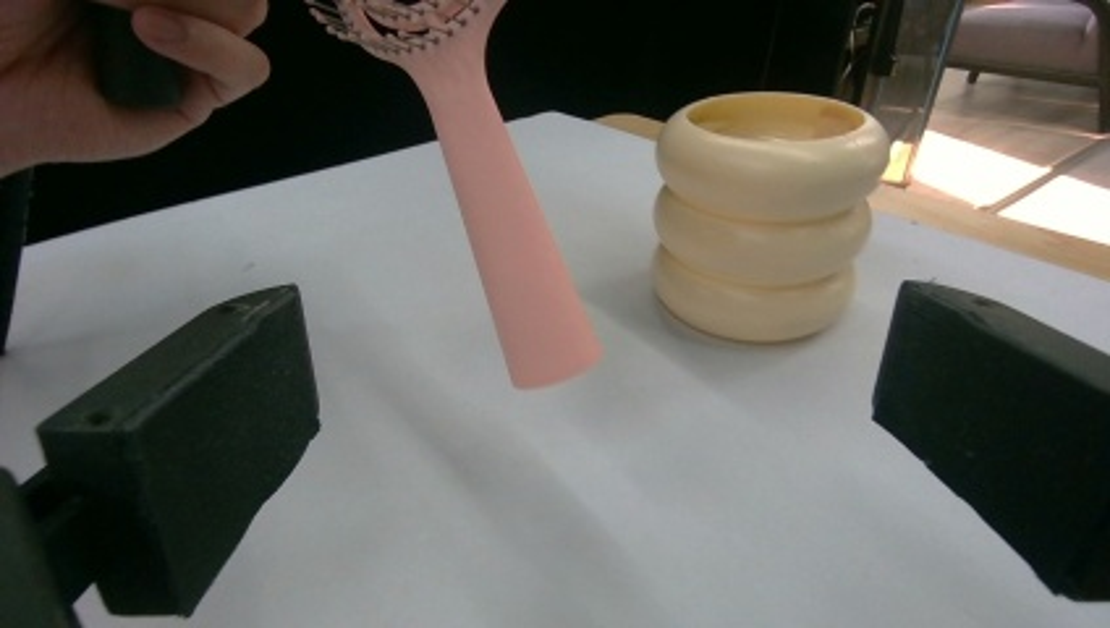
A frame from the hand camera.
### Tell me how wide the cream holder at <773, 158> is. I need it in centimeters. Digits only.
9.6

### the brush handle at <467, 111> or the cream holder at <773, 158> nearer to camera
brush handle

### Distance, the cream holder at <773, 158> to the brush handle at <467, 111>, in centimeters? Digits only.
12.6

